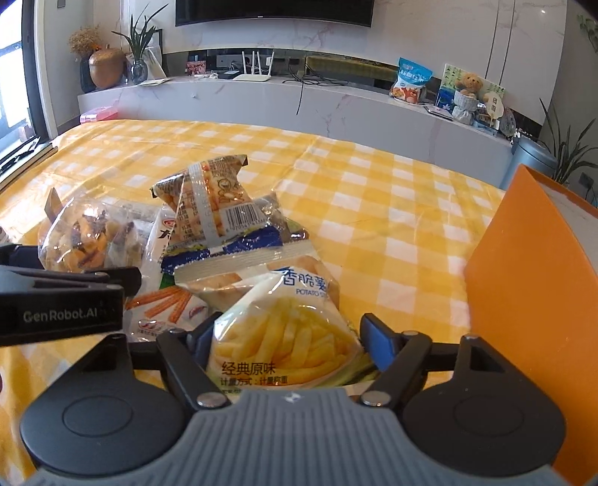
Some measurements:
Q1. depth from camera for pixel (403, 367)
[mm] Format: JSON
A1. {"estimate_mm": 72}

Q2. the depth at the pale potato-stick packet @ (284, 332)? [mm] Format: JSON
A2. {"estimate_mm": 121}

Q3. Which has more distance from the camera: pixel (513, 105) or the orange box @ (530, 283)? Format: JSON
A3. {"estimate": "pixel (513, 105)"}

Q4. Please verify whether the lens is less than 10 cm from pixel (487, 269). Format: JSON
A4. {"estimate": false}

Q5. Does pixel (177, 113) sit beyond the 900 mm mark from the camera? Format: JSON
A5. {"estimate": true}

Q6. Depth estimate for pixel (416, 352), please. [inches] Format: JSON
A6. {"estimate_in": 3.2}

